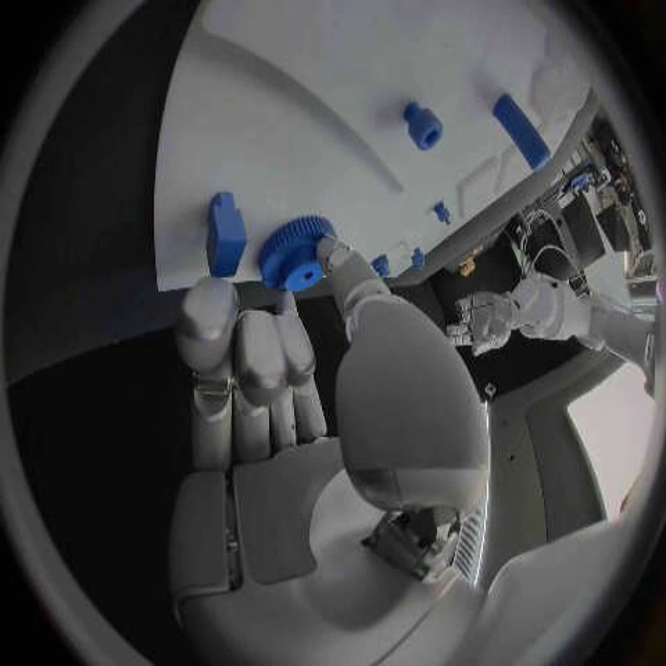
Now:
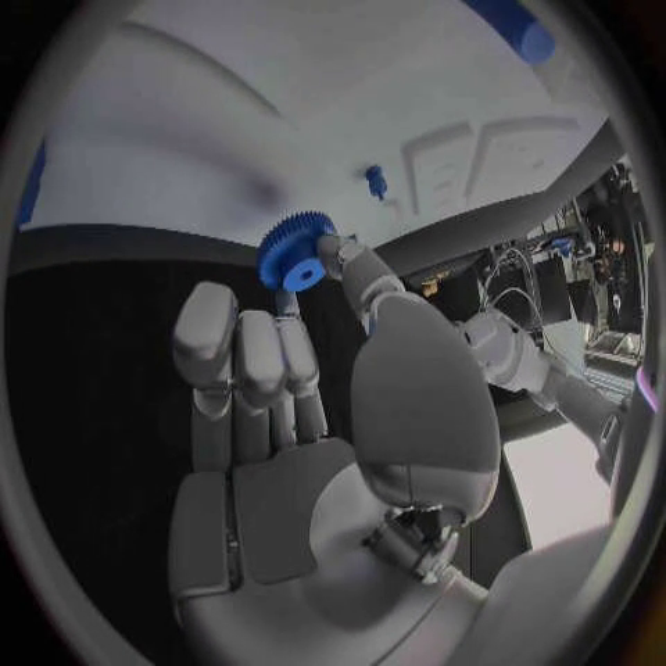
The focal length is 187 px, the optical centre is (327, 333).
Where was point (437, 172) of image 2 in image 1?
[477, 190]
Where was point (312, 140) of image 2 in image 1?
[409, 200]
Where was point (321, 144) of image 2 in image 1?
[413, 201]
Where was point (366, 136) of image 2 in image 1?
[438, 188]
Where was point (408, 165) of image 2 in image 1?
[459, 193]
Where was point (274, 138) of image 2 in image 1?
[390, 204]
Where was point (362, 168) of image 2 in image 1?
[432, 206]
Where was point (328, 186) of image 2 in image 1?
[410, 223]
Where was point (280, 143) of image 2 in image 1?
[392, 206]
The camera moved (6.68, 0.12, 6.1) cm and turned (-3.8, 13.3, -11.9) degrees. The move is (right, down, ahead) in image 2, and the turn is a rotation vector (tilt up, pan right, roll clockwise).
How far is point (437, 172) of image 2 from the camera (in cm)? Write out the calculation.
Same point in image 1: (477, 190)
Lens distortion: too large to triangulate
Estimated depth ≈ 12.2 cm
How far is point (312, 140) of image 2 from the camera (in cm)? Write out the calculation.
Same point in image 1: (409, 200)
Lens distortion: too large to triangulate
Estimated depth ≈ 8.9 cm
